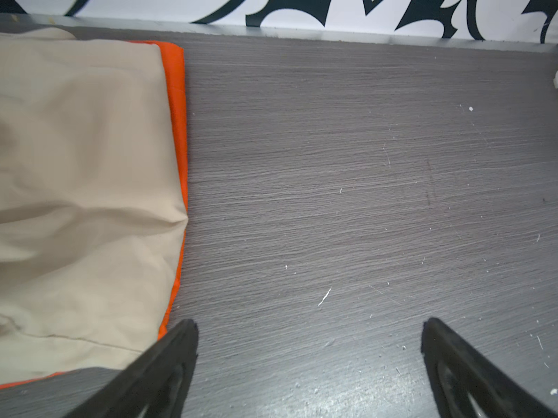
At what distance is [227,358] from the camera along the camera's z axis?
25.8 centimetres

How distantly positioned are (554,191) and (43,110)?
66.0 centimetres

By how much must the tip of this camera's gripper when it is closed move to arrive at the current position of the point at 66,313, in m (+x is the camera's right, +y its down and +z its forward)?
(-0.158, 0.020, 0.091)

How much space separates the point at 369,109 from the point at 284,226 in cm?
20.4

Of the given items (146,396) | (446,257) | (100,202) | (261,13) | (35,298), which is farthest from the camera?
(261,13)

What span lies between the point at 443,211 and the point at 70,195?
0.422m

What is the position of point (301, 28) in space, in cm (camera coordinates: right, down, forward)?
(3.7, -26.4, 35.5)

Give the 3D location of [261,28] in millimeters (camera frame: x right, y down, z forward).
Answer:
(-24, -250, 344)

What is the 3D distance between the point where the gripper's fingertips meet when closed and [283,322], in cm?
18.7

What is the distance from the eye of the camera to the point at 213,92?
30.6 centimetres

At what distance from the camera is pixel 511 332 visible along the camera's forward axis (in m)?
0.288

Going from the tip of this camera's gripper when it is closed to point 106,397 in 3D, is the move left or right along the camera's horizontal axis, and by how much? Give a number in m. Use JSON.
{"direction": "left", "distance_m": 0.054}

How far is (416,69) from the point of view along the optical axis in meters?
0.345

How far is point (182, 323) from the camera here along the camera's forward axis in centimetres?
9.4

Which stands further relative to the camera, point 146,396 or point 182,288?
point 182,288

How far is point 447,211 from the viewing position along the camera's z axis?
0.309 meters

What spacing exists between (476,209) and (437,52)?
0.827 ft

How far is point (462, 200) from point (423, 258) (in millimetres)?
108

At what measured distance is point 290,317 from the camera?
26.9 cm

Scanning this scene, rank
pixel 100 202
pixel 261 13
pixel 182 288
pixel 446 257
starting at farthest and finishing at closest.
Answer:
pixel 261 13 → pixel 446 257 → pixel 182 288 → pixel 100 202

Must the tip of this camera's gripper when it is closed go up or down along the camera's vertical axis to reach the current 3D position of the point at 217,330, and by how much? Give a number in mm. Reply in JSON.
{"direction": "down", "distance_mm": 72}

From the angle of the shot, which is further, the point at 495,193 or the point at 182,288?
the point at 495,193

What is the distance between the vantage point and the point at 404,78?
0.340 metres

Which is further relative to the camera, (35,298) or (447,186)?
(447,186)

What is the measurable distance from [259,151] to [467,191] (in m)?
0.308

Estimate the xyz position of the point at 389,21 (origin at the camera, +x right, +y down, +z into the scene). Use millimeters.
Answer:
(181, -287, 354)

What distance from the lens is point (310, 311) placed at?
0.272 metres
